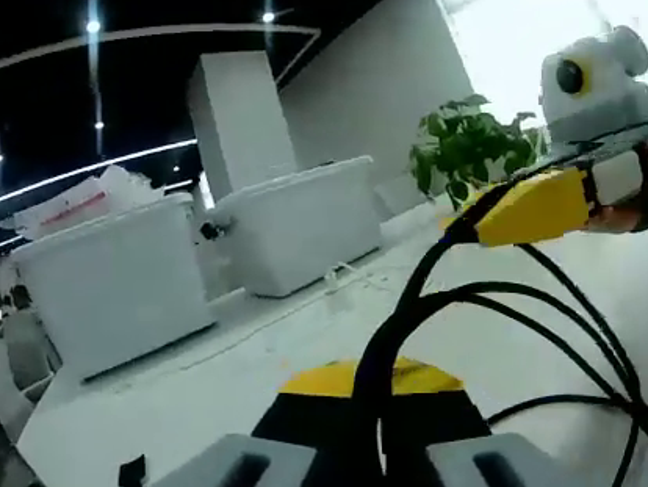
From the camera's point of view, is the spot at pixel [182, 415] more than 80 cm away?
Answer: no
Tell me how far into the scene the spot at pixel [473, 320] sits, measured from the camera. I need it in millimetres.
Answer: Roughly 317 mm.
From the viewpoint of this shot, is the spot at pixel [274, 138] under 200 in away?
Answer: yes
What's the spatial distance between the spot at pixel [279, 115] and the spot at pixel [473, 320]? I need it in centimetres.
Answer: My estimate is 315.1 cm.
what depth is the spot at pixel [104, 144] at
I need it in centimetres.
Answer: Close to 402.9 cm.
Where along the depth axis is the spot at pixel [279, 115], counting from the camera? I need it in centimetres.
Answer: 309.8 cm.
